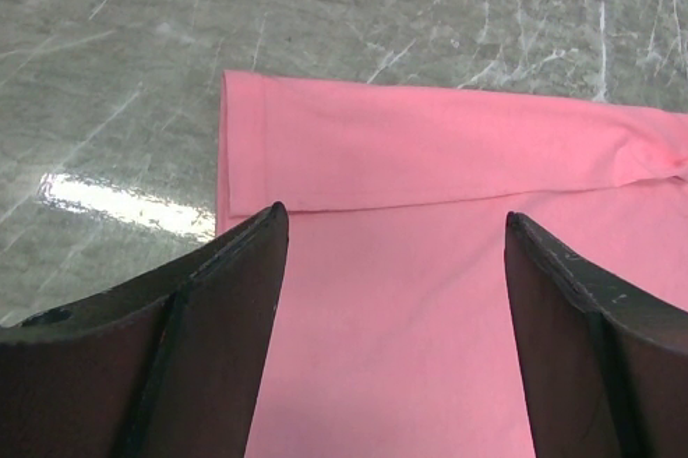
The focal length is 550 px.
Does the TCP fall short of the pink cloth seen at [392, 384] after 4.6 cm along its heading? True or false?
false

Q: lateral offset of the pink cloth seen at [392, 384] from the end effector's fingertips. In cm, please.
left: 0.9 cm

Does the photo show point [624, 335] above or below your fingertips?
below

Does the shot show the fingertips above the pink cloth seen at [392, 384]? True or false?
true

